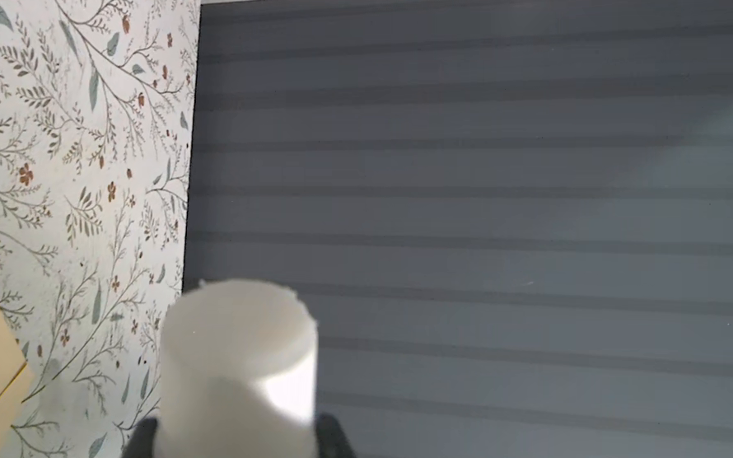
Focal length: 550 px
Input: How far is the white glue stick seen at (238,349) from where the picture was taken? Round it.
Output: 0.08 m
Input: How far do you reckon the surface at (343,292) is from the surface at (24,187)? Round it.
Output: 0.43 m
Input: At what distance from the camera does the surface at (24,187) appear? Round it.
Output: 0.33 m
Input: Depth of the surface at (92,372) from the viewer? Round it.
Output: 0.44 m
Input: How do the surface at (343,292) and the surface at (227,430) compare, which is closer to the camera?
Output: The surface at (227,430)
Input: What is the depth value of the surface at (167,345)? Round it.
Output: 0.07 m
